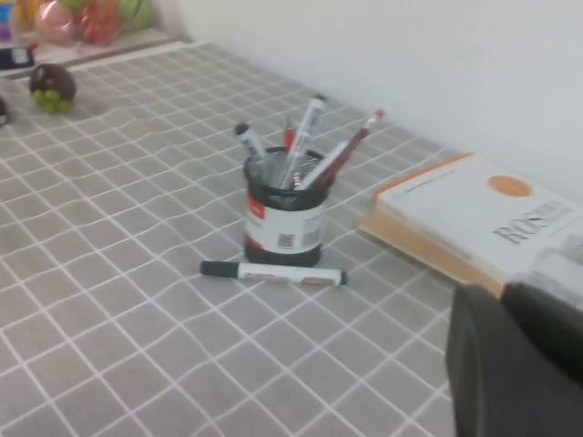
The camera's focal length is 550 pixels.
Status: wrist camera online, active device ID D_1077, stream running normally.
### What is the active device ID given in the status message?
The active device ID is D_1077.

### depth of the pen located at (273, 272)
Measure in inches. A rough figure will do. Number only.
20

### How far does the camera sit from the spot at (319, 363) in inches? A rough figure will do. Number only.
17

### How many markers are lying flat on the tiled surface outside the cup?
There is one marker lying on the surface outside the cup.

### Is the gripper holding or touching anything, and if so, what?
The gripper doesn't appear to be holding or touching anything.

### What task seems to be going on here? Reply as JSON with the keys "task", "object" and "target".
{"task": "put the loose marker in the cup with the others", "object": "black and white marker", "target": "cup holding markers"}

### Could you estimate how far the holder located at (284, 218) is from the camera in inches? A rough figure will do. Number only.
20

